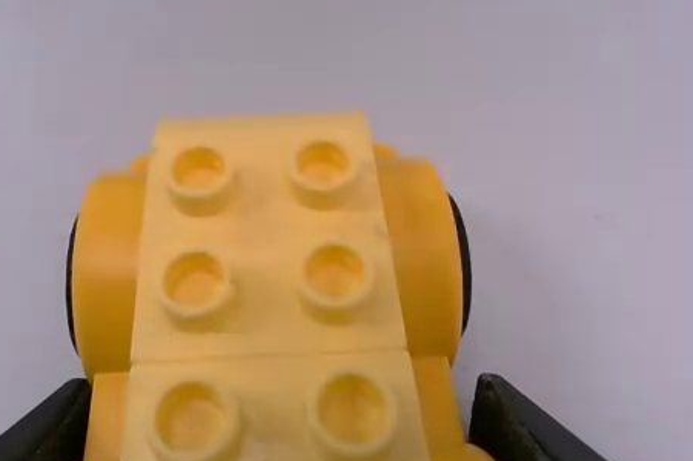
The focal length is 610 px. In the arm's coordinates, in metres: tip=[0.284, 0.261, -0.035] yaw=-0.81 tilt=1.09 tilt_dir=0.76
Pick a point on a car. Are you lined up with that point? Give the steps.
Car: at (275, 278)
Spot straight below the gripper: (284, 412)
Gap right in the image ~ -0.001 m
Gap up in the image ~ 0.006 m
Image right, in the arm's axes = (cos(yaw), sin(yaw)) = (cos(-0.81), sin(-0.81)) = (0.689, -0.724)
Image up, in the arm's axes = (-sin(yaw), cos(yaw)) = (0.724, 0.689)
Move = gap right * image right + gap up * image up = -0.001 * (0.689, -0.724) + 0.006 * (0.724, 0.689) = (0.004, 0.005) m
Goal = tip + move = (0.284, 0.261) + (0.004, 0.005) = (0.288, 0.266) m
Distance to move = sqrt(0.004**2 + 0.005**2) = 0.006 m
Lined up (within 0.02 m)? 0.006 < 0.02, so yes
